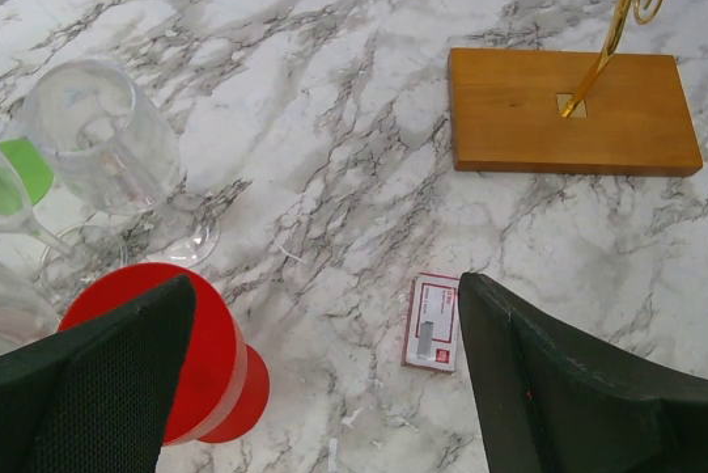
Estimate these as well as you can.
Taking the point where the gripper's fingers meet when closed as the origin, give the x, y, z location of the small card in centimeters along the camera axes, x forward, y left, z up.
Answer:
[22.8, -6.5, -7.3]
Locate the red cup relative to the gripper fingertips. Express the answer as x, y, z in centimeters on the camera axes x forward, y left, z up.
Answer:
[7.1, 4.9, -6.0]
